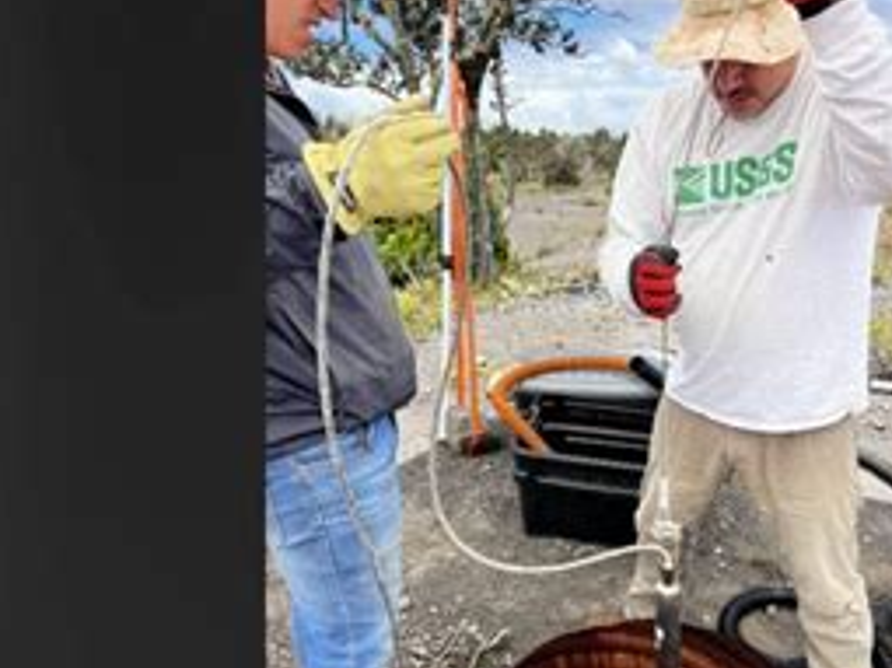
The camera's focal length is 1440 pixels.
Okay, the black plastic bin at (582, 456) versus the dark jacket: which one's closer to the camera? the dark jacket
